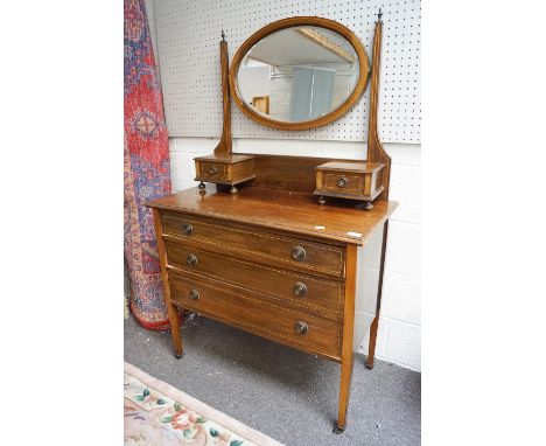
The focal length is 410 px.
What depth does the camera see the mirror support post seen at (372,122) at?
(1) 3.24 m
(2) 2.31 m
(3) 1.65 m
3
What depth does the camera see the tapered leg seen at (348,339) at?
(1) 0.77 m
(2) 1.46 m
2
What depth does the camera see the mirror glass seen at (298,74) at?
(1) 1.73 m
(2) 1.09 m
1
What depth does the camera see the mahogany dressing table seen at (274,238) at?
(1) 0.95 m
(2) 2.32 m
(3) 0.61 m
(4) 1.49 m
4
